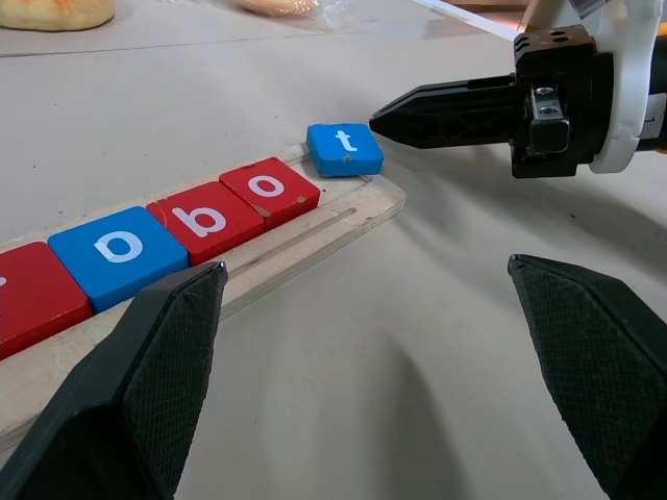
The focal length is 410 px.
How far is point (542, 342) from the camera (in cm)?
9.0
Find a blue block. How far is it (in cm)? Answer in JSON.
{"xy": [123, 250], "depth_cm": 13.1}
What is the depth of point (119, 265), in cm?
12.6
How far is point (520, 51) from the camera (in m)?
0.172
